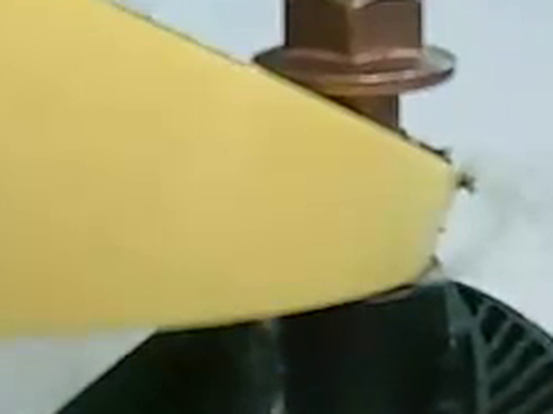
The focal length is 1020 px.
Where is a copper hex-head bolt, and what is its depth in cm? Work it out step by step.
Position in the image: (351, 46)
Opposite edges: (285, 0), (447, 78)
Span in pixels = sqrt((447 - 285)**2 + (78 - 0)**2) = 180 px
Actual span ~ 2.3 cm
Depth = focal length * actual span / span in pixels = 1020 * 2.3 / 180 = 13.0 cm
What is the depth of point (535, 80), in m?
0.385
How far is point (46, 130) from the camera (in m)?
0.073
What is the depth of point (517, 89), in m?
0.378
